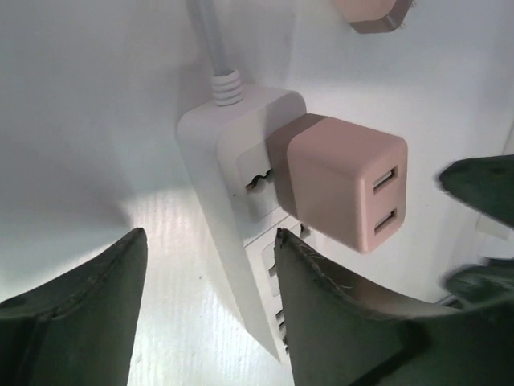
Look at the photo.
Q1. In the picture, would the plug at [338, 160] be moved right or left to get to the white power strip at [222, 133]?
A1. Left

Q2. if the fingers only open to 3.1 cm, is the plug too wide for them?
A2. Yes

